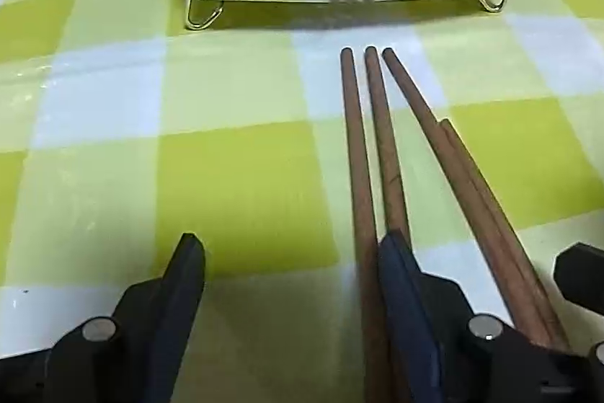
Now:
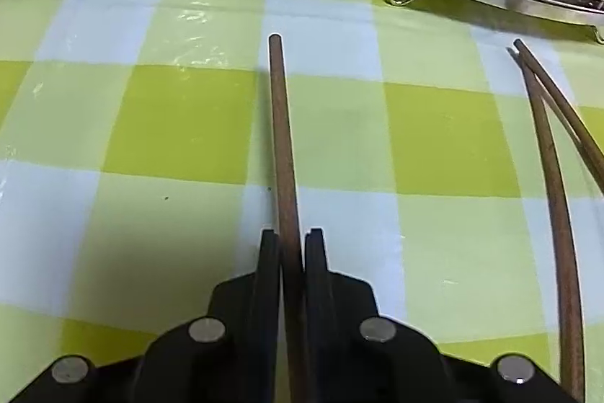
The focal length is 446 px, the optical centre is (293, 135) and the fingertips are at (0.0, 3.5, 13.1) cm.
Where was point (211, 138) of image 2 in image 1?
out of view
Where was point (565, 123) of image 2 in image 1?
[426, 137]
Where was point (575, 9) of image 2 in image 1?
out of view
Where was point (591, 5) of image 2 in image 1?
out of view
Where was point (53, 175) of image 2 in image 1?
out of view
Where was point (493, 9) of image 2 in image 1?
[318, 6]
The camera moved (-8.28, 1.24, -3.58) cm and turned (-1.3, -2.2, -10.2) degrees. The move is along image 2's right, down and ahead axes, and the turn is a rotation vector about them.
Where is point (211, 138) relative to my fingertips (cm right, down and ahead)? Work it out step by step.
In image 1: out of view, so can't triangulate
Depth ~ 17.2 cm
Right of the camera = (x - centre x) * depth / focal length = (211 - 293) * 17.2 / 446 = -3.2 cm
Down from the camera = (y - centre y) * depth / focal length = (138 - 135) * 17.2 / 446 = 0.1 cm
Offset = (right, down, depth) - fingertips = (-3.2, 0.1, 17.2) - (0.0, 3.5, 13.1) = (-3.2, -3.4, 4.1) cm
Is that point where the fingertips would close? no
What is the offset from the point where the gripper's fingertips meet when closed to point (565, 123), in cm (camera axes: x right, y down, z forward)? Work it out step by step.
In image 1: (426, 137)
Lens distortion: too large to triangulate
Depth ~ 19.4 cm
Right of the camera ~ 13.7 cm
Down from the camera ~ -0.6 cm
Offset = (right, down, depth) - fingertips = (13.7, -0.6, 19.4) - (0.0, 3.5, 13.1) = (13.7, -4.1, 6.3) cm
Is that point where the fingertips would close? no
